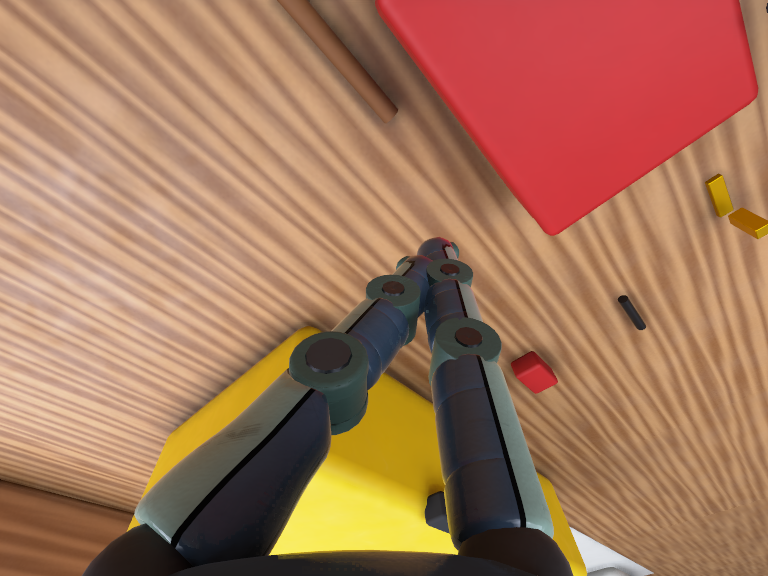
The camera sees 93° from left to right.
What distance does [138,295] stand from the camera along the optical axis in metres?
0.42

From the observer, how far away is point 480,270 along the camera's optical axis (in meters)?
0.43

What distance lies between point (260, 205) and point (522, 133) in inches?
9.74

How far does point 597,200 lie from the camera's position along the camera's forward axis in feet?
0.93

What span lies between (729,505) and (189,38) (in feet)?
4.78

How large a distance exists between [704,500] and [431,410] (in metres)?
0.89

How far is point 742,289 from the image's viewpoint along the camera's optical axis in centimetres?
47.4

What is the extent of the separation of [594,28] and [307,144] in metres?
0.23

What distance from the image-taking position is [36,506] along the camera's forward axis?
0.66m

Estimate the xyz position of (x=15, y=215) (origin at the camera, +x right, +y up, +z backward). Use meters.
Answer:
(-0.359, 0.071, -0.353)

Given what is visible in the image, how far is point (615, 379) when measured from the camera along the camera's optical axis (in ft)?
1.90

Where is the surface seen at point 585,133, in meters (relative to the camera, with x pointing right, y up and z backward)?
(0.140, 0.107, -0.252)

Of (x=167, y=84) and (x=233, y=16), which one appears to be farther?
(x=167, y=84)

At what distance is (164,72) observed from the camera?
11.39 inches

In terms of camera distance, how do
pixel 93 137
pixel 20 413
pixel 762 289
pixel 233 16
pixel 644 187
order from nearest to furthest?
1. pixel 233 16
2. pixel 93 137
3. pixel 644 187
4. pixel 762 289
5. pixel 20 413

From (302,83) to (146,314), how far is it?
328 mm

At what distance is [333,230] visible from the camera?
0.39 meters

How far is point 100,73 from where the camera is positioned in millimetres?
287

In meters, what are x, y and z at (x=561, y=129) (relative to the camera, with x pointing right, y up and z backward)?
(0.122, 0.109, -0.250)

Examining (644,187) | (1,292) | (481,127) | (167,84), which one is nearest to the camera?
(481,127)

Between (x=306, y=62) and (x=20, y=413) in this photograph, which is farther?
(x=20, y=413)

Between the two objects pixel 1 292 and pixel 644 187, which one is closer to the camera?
pixel 644 187

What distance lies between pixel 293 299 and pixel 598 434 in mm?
623
